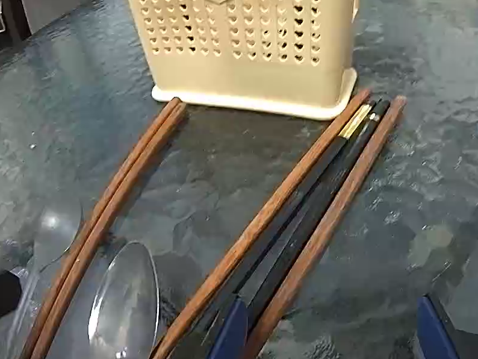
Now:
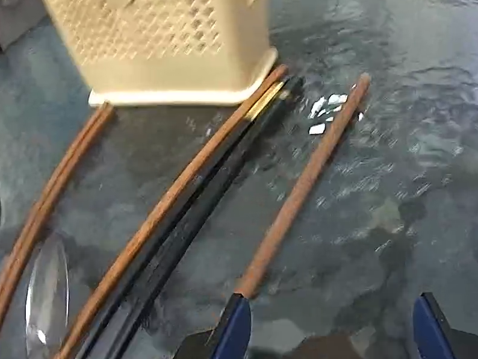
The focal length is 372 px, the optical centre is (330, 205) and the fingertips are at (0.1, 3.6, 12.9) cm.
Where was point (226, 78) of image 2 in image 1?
[318, 92]
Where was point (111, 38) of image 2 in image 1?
[195, 32]
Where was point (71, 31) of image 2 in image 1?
[145, 20]
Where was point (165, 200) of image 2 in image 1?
[264, 214]
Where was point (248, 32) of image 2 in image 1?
[345, 48]
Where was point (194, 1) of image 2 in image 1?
[302, 7]
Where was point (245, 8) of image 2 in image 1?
[349, 24]
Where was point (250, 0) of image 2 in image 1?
[352, 16]
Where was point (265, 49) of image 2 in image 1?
[347, 67]
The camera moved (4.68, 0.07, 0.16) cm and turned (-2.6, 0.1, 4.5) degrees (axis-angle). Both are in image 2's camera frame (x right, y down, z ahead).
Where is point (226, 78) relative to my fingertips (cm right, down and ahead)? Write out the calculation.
In image 1: (318, 92)
Lens distortion: too large to triangulate
Estimated depth ~ 19.9 cm
Right of the camera ~ -6.0 cm
Down from the camera ~ -7.3 cm
From the fingertips = (right, down, depth) - fingertips = (-6.0, -7.3, 19.9) - (0.1, 3.6, 12.9) = (-6.1, -10.9, 7.0) cm
Between the fingers? no
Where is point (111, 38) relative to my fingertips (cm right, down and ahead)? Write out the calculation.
In image 1: (195, 32)
Lens distortion: too large to triangulate
Estimated depth ~ 17.7 cm
Right of the camera ~ -13.1 cm
Down from the camera ~ -10.0 cm
From the fingertips = (right, down, depth) - fingertips = (-13.1, -10.0, 17.7) - (0.1, 3.6, 12.9) = (-13.2, -13.6, 4.8) cm
Between the fingers? no
